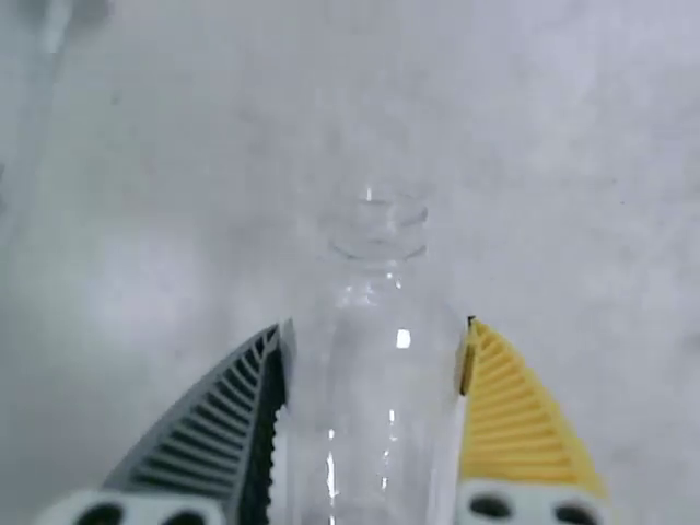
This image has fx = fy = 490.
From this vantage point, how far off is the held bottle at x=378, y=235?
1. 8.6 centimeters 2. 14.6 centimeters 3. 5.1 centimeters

2.

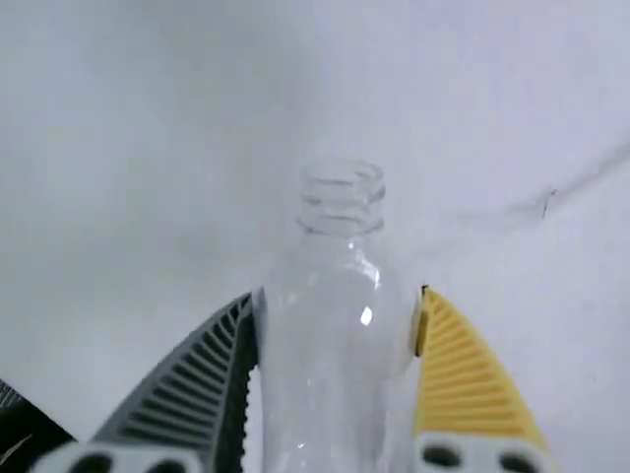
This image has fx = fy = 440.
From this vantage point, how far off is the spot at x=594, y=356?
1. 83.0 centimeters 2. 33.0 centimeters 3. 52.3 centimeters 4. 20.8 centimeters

4.

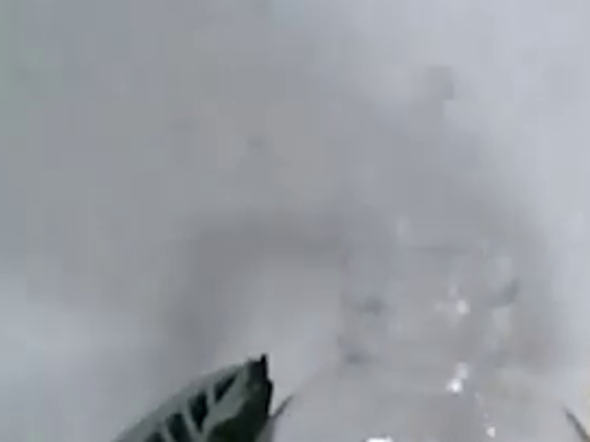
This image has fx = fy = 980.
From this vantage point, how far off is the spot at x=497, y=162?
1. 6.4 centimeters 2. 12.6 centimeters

2.

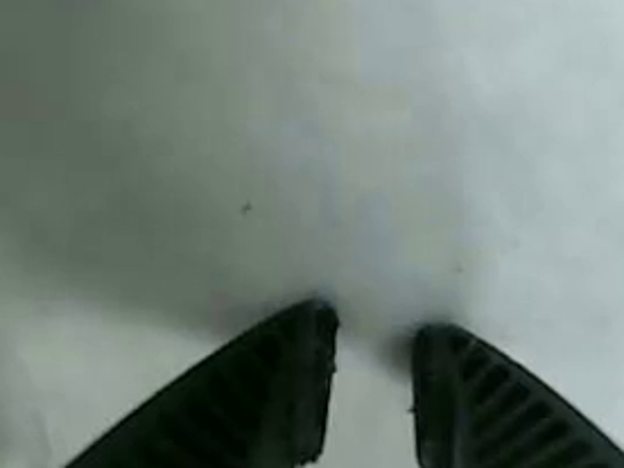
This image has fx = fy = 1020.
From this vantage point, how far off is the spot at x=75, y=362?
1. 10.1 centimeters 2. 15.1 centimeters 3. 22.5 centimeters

2.

